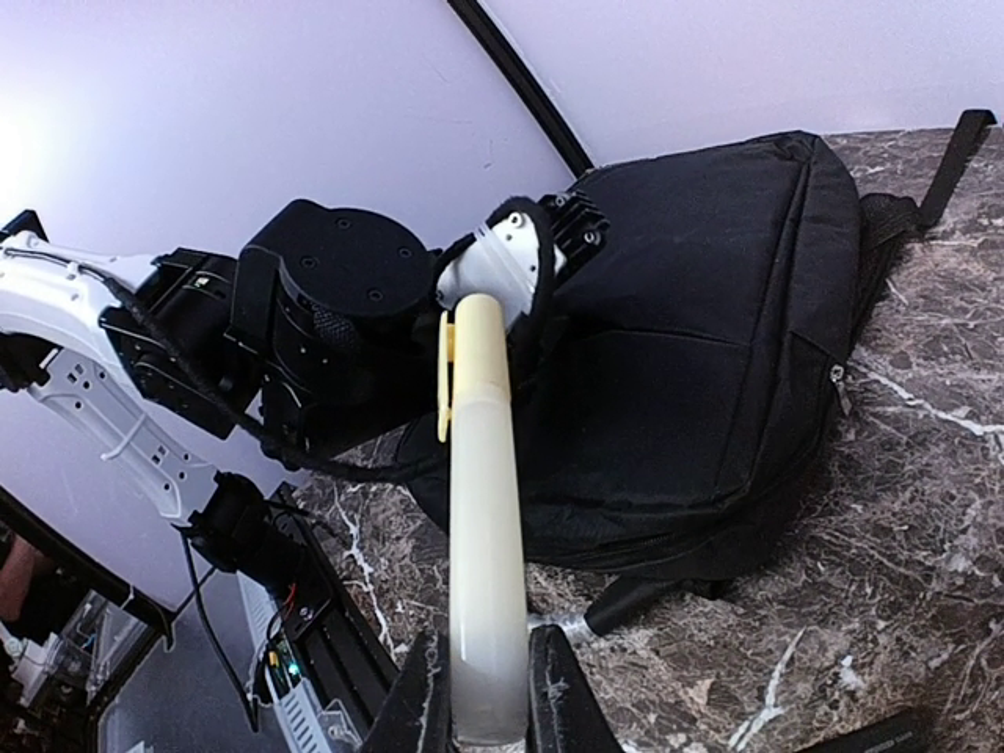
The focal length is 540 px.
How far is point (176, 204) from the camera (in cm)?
59.6
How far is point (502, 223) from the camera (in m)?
0.250
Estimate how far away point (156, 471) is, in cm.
41.0
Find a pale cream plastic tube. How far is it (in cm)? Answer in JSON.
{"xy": [490, 647], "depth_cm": 8.4}
